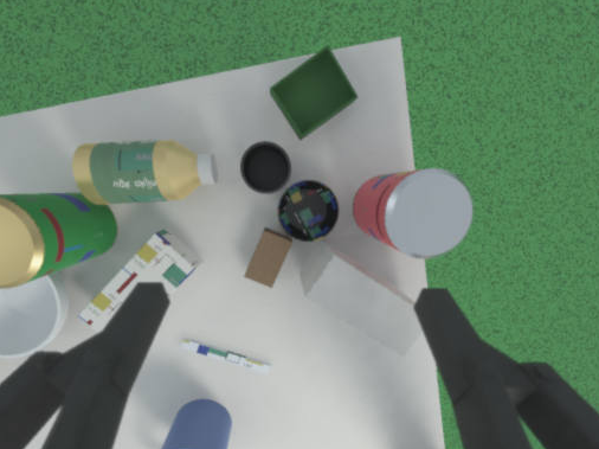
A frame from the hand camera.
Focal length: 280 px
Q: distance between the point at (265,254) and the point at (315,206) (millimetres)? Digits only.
80

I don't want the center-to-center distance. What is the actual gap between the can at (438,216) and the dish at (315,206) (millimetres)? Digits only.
20

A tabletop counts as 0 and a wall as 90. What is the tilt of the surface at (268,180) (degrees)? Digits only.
0

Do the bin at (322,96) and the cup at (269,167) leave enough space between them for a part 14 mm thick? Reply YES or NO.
YES

